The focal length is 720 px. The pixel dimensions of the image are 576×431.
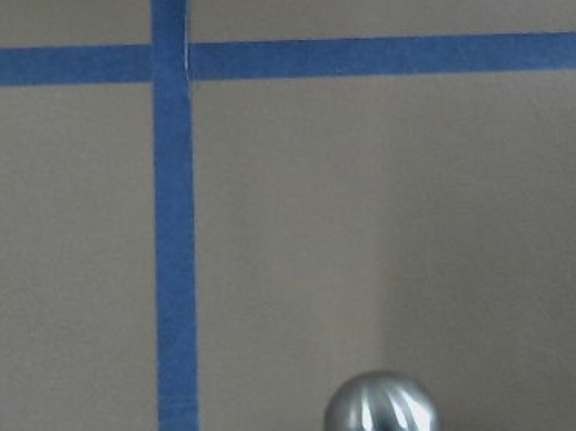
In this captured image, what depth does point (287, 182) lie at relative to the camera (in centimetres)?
18.3

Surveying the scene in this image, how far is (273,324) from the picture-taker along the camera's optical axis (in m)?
0.182

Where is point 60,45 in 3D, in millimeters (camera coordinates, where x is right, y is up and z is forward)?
(-58, 44, 187)

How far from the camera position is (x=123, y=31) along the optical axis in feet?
0.610

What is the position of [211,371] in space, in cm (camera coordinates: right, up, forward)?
(-1.9, -3.9, 18.2)

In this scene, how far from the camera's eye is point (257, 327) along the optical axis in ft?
0.596

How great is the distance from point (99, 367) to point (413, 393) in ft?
0.258

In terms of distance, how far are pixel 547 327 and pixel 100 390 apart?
0.371ft

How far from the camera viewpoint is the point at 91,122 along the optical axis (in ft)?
0.609

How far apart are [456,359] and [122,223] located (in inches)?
3.58

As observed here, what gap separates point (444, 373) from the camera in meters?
0.179

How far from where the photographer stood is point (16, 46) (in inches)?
7.37

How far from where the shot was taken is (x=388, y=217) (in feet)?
0.595

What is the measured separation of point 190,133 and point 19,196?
4.6 centimetres

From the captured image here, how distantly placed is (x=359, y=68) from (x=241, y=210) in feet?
0.156

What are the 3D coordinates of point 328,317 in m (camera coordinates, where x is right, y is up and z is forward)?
(0.010, -0.026, 0.181)

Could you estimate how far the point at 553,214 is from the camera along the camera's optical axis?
0.180 m

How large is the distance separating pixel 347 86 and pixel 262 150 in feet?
0.089
